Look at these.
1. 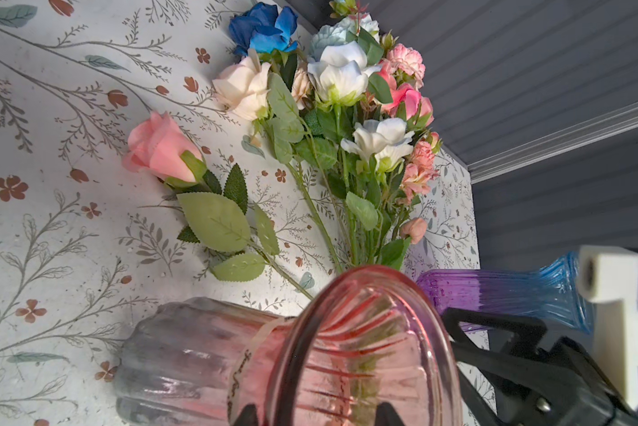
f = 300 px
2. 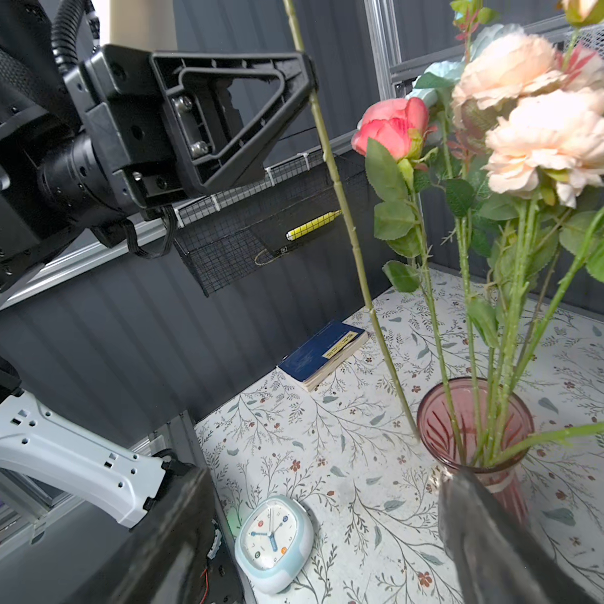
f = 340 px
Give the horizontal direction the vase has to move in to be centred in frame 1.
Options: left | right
left
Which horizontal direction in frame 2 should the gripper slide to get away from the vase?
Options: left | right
left
